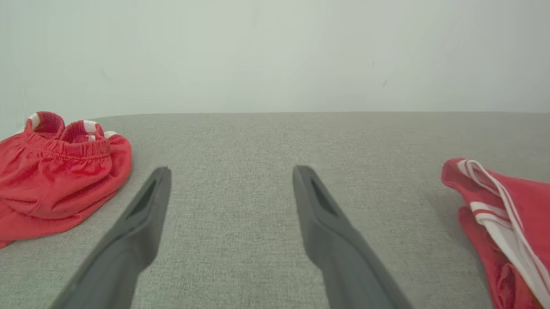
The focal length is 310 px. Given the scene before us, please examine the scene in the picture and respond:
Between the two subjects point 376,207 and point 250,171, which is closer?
point 376,207

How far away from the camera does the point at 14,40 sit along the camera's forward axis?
53.2 cm

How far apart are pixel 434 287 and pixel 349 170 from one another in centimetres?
13.3

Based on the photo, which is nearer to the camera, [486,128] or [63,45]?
[486,128]

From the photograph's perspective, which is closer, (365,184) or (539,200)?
(539,200)

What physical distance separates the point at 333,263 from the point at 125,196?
0.825 feet

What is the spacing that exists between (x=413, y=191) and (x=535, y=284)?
0.113m

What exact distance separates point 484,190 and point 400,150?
12.5 cm

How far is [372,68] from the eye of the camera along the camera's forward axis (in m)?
0.636

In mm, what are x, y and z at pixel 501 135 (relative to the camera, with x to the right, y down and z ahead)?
(283, -23, 420)

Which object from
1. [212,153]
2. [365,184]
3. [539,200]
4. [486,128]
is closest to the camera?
[539,200]

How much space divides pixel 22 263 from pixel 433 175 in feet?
1.246

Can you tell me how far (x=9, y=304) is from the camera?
0.179 meters

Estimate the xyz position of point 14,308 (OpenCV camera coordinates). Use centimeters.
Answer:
(-18.1, 10.8, 17.8)

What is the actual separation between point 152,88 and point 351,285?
24.45 inches

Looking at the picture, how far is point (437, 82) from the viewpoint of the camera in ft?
2.171

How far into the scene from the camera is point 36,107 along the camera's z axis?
1.951 ft

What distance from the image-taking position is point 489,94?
684mm

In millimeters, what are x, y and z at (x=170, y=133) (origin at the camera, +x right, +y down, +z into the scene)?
(-142, -28, 397)

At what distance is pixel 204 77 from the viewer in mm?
608

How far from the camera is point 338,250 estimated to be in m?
0.081

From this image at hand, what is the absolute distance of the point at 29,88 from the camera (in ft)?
1.894

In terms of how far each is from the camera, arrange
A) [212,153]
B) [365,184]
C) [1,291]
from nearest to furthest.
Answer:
[1,291] → [365,184] → [212,153]
